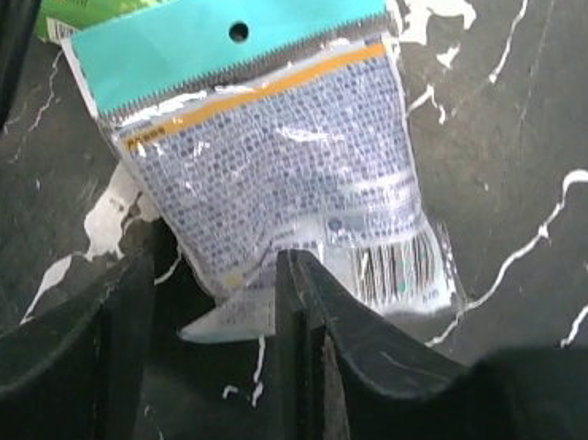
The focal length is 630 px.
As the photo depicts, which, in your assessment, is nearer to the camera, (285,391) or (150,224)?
(285,391)

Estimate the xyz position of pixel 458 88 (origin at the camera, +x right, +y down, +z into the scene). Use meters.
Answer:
(0.043, -0.035, 0.166)

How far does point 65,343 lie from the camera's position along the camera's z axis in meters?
0.085

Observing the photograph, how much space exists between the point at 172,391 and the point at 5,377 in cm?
11.3

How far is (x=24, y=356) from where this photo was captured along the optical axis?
8.0 cm

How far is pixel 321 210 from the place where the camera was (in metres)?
0.156

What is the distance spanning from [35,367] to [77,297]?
0.032 m

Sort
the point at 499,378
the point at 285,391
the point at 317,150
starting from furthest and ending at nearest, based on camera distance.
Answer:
1. the point at 317,150
2. the point at 285,391
3. the point at 499,378

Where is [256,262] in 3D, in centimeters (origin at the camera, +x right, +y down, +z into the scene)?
(-0.9, 1.0, 15.3)

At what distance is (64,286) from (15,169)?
3.5 cm

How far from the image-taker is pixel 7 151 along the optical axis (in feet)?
0.530

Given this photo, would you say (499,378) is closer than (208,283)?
Yes

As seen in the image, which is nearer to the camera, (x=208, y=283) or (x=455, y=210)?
(x=208, y=283)

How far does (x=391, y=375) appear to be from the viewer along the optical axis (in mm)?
73

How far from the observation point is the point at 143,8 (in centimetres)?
13.4

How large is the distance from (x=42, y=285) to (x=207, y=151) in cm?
6.5

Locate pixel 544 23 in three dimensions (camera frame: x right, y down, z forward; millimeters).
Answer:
(65, -51, 164)

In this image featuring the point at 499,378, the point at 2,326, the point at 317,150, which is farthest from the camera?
the point at 2,326

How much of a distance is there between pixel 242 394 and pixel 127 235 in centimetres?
5.6

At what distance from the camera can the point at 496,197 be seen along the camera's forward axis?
17.3cm

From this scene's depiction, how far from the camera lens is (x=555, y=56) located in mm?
166

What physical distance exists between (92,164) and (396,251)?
83 millimetres

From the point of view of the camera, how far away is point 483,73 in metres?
0.166
